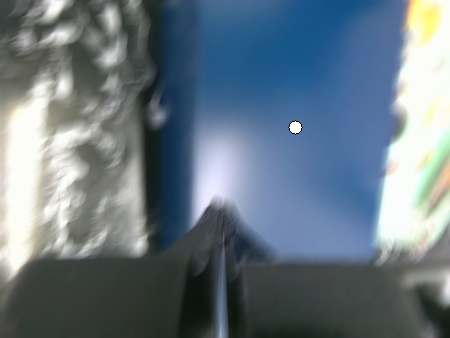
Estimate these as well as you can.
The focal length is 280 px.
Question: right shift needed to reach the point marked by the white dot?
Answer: yes

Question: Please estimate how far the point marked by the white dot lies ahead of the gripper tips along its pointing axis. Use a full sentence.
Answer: The approach-axis offset between the TCP and the point marked by the white dot is 8cm.

